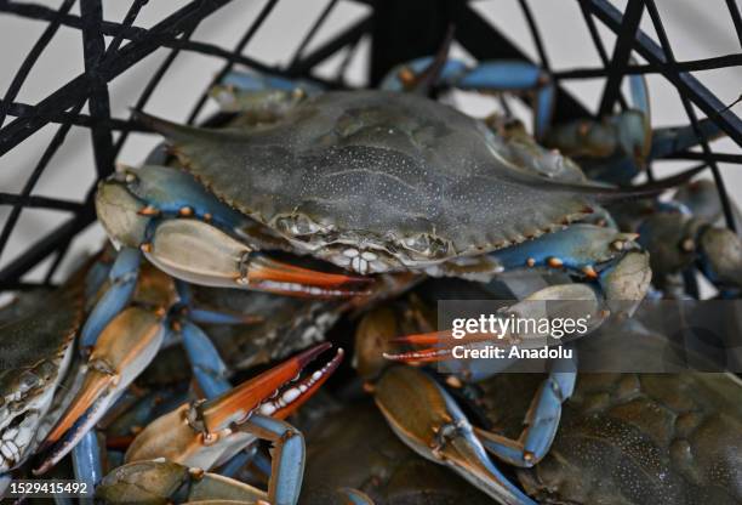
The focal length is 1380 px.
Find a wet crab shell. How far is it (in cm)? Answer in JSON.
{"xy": [375, 182], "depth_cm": 36.7}
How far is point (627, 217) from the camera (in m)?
0.444
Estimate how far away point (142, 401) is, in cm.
40.7
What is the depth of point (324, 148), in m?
0.379
